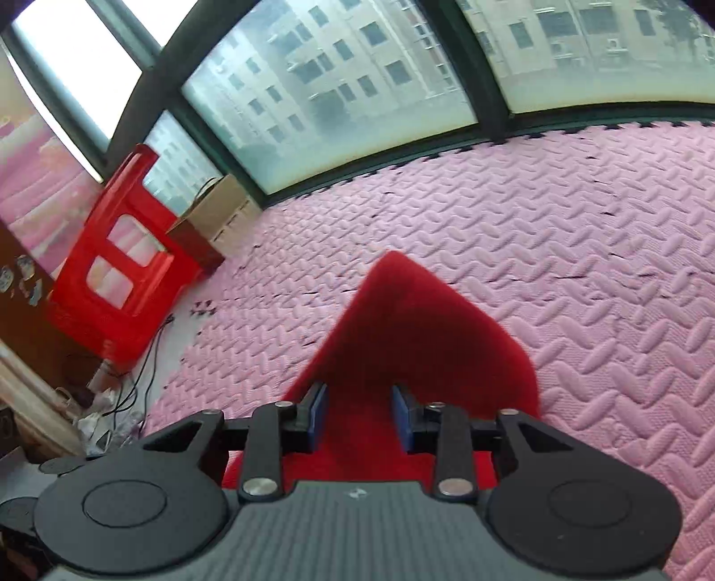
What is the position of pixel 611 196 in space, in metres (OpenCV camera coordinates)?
(0.242, -0.108, 0.234)

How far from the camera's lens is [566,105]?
34.4 centimetres

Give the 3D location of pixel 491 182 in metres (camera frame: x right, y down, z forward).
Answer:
(0.158, -0.148, 0.346)

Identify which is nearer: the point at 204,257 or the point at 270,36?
the point at 270,36

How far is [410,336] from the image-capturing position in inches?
6.60

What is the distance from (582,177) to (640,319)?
0.188 meters

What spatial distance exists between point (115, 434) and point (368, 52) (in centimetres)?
70.3

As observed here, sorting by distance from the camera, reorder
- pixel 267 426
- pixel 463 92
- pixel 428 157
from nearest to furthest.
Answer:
pixel 267 426 → pixel 463 92 → pixel 428 157

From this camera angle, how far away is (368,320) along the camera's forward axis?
0.167m

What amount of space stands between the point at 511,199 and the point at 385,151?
0.326 meters

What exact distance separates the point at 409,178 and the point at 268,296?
26.6cm

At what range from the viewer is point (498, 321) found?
23.1 centimetres

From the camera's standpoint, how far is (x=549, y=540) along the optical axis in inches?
1.50

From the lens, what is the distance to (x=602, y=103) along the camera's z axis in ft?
1.010

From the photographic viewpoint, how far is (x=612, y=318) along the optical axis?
175 mm

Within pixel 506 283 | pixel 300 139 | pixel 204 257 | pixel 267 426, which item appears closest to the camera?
pixel 267 426

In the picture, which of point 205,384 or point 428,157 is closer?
point 205,384

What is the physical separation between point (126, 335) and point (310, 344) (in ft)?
1.849

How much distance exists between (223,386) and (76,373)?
717 mm

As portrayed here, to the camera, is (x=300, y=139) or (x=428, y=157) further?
(x=300, y=139)

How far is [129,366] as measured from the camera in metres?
0.661

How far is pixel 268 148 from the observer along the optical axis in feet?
2.202

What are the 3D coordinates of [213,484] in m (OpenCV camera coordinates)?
(-0.027, 0.033, 0.053)
